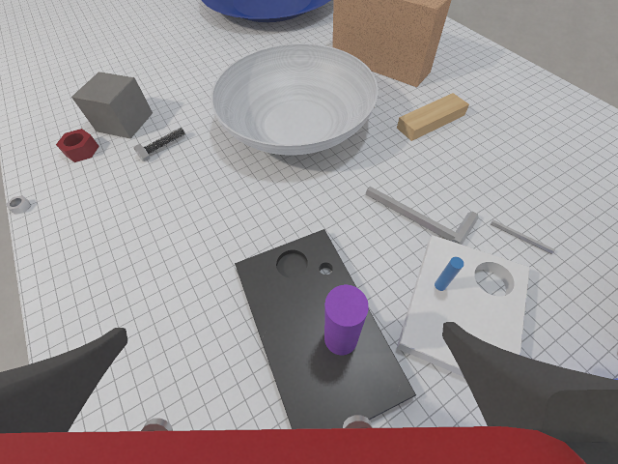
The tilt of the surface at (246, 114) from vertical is 58°.
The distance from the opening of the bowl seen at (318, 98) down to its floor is 3.6 cm.
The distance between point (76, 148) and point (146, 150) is 5.8 cm.
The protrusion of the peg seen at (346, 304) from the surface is 5.5 cm.
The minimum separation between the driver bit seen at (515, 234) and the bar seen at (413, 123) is 9.9 cm.
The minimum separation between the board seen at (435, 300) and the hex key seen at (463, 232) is 0.4 cm.
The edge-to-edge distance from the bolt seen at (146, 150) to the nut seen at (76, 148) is 4.2 cm.
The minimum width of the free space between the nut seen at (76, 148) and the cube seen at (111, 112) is 1.1 cm.
